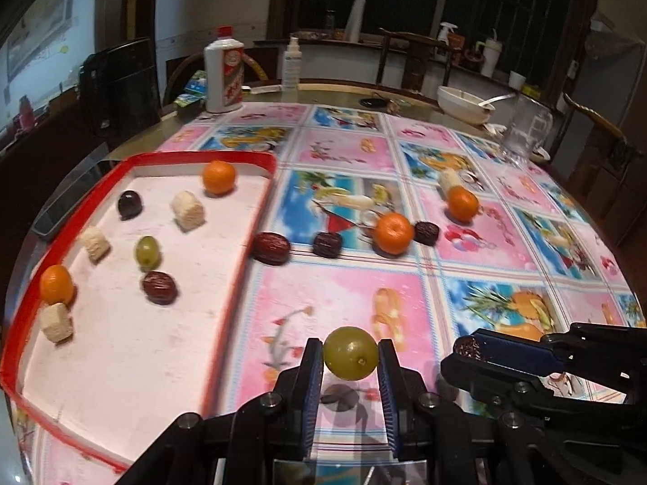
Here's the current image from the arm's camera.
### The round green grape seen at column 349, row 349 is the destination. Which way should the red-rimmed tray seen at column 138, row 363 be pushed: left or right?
Right

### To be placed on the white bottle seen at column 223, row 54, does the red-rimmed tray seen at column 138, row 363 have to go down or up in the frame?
Up

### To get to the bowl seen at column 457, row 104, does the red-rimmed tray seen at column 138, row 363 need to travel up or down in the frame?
Up

